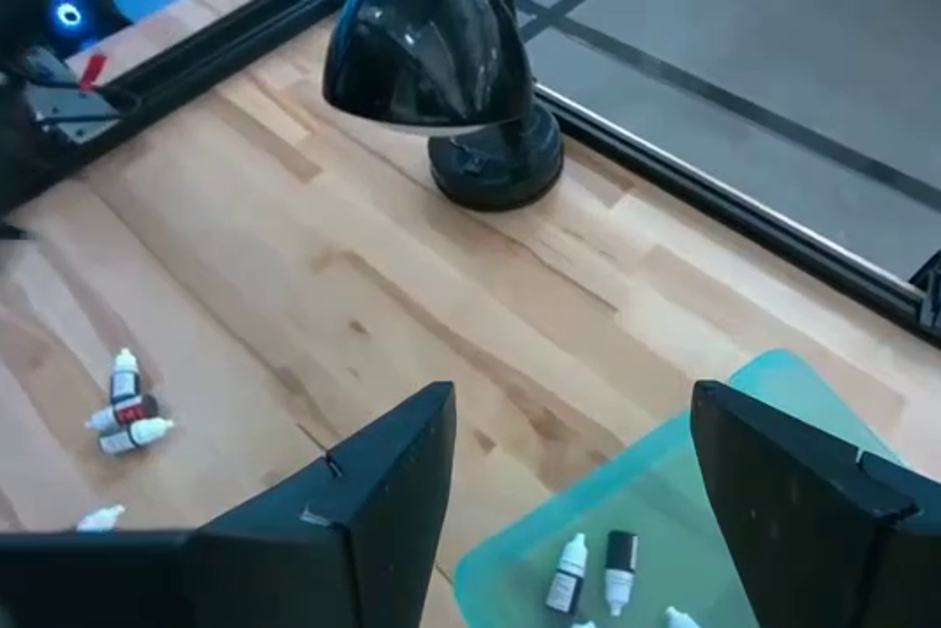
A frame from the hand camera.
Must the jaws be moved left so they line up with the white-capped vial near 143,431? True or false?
True
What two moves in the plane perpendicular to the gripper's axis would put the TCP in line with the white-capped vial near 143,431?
Shift 29 cm left and 17 cm down.
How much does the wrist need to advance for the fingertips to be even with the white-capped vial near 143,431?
Estimated 26 cm.
